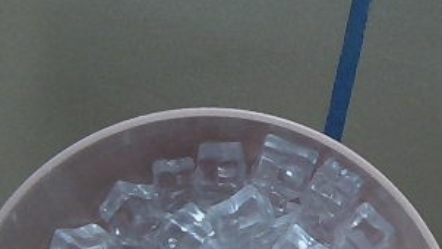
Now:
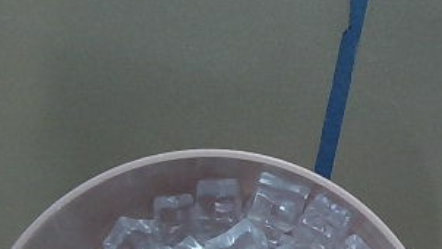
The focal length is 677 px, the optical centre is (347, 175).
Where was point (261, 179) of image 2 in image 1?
[266, 142]
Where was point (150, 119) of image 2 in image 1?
[149, 78]
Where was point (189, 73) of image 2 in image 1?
[191, 30]
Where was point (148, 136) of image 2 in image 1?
[147, 97]
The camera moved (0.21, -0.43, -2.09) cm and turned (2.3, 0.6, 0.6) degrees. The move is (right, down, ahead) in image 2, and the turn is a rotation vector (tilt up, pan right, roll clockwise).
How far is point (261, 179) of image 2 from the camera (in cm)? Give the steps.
In image 1: (266, 142)
Lens distortion: small
Without the rotation = (266, 142) rotated by (-2.3, -0.6, -0.6) degrees = (259, 170)
Parallax in y = 170 - 179 = -9 px, too small to triangulate
Depth ~ 30.8 cm
